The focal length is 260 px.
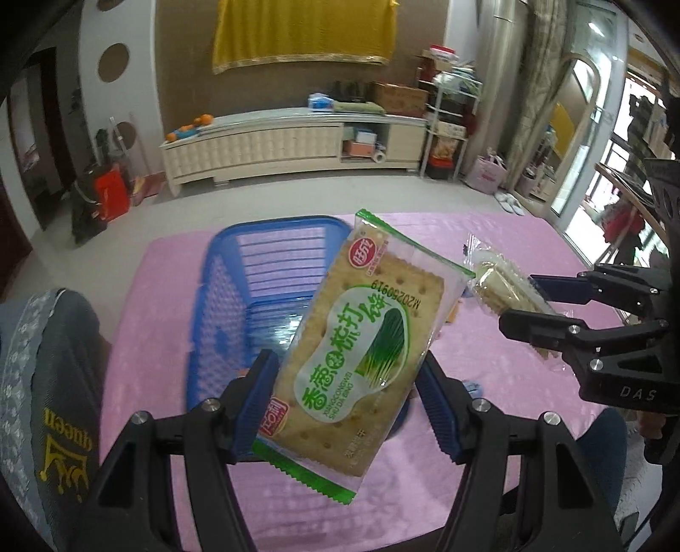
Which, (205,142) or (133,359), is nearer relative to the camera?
(133,359)

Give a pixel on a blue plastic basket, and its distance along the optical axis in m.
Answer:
[221, 263], 0.289 m

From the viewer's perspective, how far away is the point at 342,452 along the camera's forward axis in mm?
92

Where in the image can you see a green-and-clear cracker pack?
(361, 347)

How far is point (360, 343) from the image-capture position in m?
0.10

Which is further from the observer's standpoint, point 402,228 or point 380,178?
point 380,178

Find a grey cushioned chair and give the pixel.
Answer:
(46,382)

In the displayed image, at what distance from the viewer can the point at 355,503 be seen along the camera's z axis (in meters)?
0.20

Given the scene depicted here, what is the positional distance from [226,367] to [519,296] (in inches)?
10.73

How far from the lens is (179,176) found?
1.28 metres

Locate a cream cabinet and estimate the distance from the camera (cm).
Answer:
(293, 144), 137.0 cm

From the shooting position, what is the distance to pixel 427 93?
1.30 metres

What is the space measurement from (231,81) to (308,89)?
1.747 feet

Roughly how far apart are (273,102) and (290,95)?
0.12 m

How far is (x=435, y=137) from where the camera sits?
1.48 meters

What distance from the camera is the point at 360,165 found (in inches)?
62.17

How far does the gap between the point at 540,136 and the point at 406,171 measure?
1.30 metres

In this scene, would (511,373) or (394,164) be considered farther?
(394,164)

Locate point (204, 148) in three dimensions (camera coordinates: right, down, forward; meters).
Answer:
(-0.819, -0.798, 1.207)

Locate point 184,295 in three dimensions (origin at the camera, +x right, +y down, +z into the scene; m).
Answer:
(-0.266, 0.017, 0.373)

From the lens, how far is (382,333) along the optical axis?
10.5 centimetres
